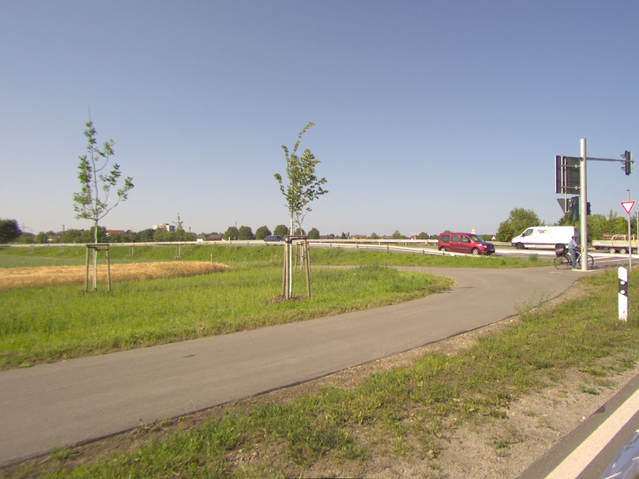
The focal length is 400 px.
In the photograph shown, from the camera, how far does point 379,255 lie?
33893mm

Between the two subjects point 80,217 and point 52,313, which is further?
point 80,217

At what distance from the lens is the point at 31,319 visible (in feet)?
25.9

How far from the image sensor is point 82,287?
14257mm

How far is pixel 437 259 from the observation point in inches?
1134

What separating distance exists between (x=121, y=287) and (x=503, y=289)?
44.3 feet

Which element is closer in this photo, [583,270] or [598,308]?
[598,308]

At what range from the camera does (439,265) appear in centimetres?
2415

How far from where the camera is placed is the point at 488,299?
10811 millimetres

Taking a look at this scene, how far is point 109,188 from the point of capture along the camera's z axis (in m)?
14.7

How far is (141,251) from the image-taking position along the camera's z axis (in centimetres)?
6756

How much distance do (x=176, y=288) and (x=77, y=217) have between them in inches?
165

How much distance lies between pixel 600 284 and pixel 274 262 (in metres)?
21.5

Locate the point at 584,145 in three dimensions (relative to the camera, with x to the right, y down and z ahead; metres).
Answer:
(12.56, -4.25, 18.36)

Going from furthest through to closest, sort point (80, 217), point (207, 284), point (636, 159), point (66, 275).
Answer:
point (636, 159) → point (66, 275) → point (207, 284) → point (80, 217)

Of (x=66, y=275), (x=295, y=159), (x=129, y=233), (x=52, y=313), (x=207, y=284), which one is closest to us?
(x=52, y=313)

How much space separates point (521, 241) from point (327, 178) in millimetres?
34372

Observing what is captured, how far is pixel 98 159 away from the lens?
14.2 meters

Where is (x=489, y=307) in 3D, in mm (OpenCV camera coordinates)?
(4138, 1580, 9536)

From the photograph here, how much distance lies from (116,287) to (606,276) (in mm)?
18234

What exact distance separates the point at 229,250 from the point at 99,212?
38574 mm

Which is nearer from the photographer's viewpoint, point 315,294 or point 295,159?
point 295,159

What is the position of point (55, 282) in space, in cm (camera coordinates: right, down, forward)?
(-1094, 172, 1677)
